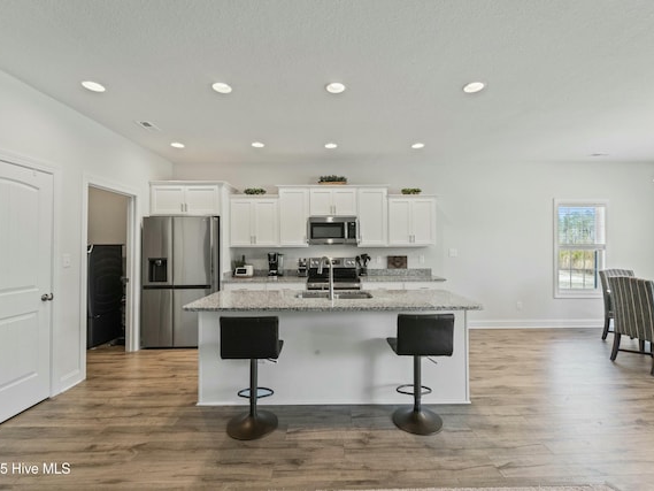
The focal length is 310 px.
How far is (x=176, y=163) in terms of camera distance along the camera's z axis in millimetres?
5052

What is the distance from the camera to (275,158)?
188 inches

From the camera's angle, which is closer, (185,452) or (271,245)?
(185,452)

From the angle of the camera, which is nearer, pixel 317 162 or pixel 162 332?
pixel 162 332

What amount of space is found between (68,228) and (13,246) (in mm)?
573

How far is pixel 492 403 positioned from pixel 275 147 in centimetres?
377

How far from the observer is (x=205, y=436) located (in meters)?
2.23

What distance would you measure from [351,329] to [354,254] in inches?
96.7

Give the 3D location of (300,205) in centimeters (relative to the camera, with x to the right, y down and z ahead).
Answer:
(-39, -60, 472)

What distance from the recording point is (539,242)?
504cm

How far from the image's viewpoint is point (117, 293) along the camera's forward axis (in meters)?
4.66

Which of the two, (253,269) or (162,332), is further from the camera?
(253,269)

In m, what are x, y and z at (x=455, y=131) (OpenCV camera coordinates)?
(1.53, -1.35, 3.67)

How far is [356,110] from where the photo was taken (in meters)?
3.10

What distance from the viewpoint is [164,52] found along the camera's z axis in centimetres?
216

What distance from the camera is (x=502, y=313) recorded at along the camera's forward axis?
197 inches

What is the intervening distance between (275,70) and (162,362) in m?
3.34

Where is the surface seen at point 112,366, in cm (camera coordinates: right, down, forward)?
(-244, 137, 361)

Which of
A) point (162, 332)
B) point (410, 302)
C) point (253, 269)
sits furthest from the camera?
point (253, 269)

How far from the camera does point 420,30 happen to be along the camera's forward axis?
1.92m

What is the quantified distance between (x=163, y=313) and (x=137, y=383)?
3.87 ft

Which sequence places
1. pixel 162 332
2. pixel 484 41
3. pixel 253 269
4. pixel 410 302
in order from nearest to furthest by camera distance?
1. pixel 484 41
2. pixel 410 302
3. pixel 162 332
4. pixel 253 269

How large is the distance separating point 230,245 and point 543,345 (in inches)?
180
